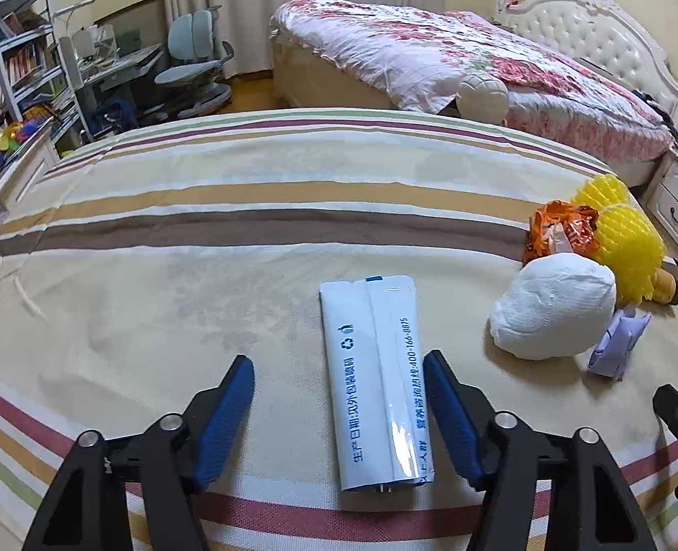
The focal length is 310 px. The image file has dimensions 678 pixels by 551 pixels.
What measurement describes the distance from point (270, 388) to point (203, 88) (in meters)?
2.515

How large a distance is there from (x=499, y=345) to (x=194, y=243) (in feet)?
0.554

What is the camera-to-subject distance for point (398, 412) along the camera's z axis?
0.097 m

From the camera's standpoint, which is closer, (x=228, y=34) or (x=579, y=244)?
(x=579, y=244)

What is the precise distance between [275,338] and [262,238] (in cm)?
6.2

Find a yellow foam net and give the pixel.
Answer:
(625,245)

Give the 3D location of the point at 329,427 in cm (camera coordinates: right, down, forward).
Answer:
(-0.4, 5.7, 10.7)

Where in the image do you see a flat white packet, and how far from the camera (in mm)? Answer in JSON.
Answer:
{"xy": [376, 382], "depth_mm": 104}

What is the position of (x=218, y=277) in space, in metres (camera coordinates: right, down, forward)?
(-0.062, 0.001, 0.151)

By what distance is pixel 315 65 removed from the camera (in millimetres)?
991

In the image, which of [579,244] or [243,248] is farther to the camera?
[243,248]

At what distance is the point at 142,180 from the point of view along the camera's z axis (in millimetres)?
215

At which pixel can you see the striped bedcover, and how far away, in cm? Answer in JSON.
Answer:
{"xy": [181, 245], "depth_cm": 16.5}

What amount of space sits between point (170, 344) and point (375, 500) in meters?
0.111

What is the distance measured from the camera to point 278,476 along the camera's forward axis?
9.4 cm

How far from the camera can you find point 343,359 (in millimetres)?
113

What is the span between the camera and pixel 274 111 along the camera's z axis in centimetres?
28.3

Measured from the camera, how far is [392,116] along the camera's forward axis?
0.271 meters

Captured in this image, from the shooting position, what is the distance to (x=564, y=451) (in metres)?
0.060

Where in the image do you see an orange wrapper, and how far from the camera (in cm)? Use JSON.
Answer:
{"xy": [559, 231], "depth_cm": 12.7}

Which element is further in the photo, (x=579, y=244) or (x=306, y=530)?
(x=579, y=244)

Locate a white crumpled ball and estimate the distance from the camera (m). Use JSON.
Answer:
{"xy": [555, 311], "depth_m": 0.101}
